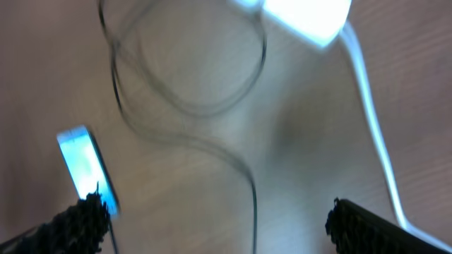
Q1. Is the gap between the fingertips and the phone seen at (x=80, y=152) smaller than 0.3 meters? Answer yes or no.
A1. No

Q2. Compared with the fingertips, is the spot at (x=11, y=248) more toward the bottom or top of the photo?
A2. Bottom

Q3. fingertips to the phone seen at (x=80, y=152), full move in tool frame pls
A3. Left by 0.263 meters / down by 0.146 meters / forward by 0.284 meters

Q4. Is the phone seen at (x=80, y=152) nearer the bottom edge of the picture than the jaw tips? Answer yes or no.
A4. No

